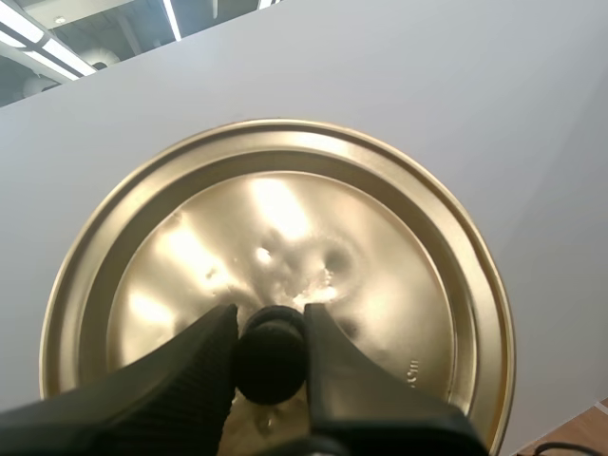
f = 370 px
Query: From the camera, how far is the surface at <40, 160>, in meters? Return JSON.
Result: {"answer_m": 0.400}
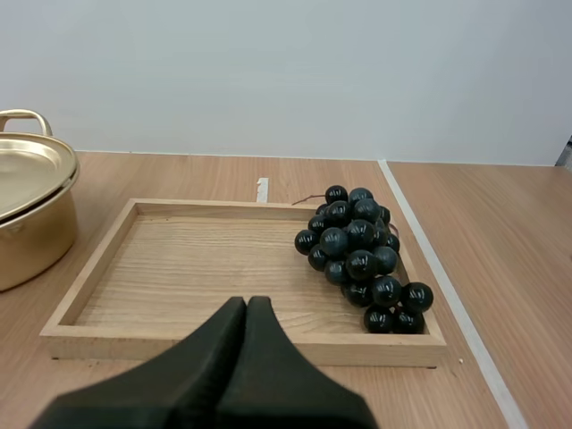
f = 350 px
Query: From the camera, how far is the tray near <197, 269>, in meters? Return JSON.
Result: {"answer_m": 0.291}
